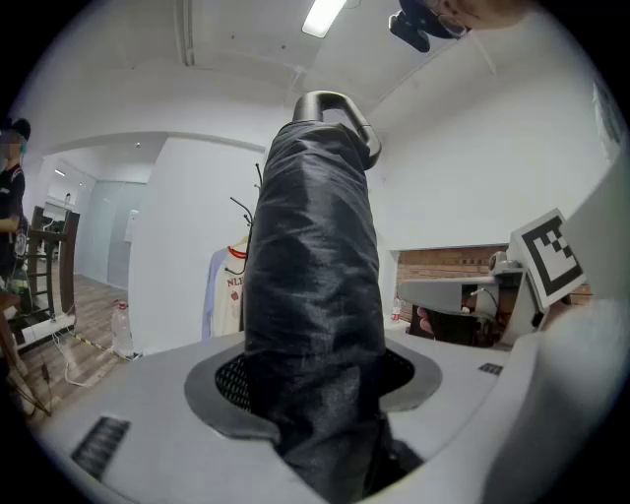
In camera coordinates, pixel column 401, row 210 has a depth of 160.7 cm.
The z-distance from the camera to pixel column 183, row 232 is 101.8 cm.
Judging by eye, the folded black fabric umbrella @ column 312, row 296 is 5.9 cm from the camera.
The distance from the camera to pixel column 450, row 227 is 111.0 cm.
Of pixel column 415, row 284 and pixel column 449, row 308, the camera is closer to pixel column 449, row 308.
Pixel column 412, row 353 and the folded black fabric umbrella @ column 312, row 296 sit about 6.1 cm from each other.
Measured from the camera, the farther of pixel column 412, row 353 and pixel column 378, row 164 is pixel column 378, row 164.
